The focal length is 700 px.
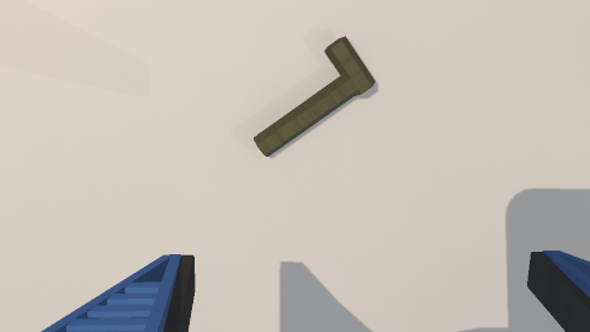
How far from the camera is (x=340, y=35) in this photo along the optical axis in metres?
0.185

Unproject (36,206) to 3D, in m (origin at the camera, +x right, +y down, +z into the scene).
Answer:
(-0.071, 0.011, 0.189)

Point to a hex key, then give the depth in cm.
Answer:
(320, 100), 18.3 cm

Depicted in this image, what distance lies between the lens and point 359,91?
18.4cm

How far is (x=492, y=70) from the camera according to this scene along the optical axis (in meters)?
0.191

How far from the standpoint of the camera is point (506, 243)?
0.205m

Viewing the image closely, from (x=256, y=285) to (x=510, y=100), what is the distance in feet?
0.286

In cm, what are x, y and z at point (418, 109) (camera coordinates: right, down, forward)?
(3.3, -1.5, 19.2)

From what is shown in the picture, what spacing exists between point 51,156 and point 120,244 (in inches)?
1.22

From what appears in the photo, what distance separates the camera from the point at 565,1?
0.188m

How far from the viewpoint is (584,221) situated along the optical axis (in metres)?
0.205

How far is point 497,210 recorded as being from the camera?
0.202 metres

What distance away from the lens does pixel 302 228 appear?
0.198 meters

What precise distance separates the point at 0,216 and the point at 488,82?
0.138m
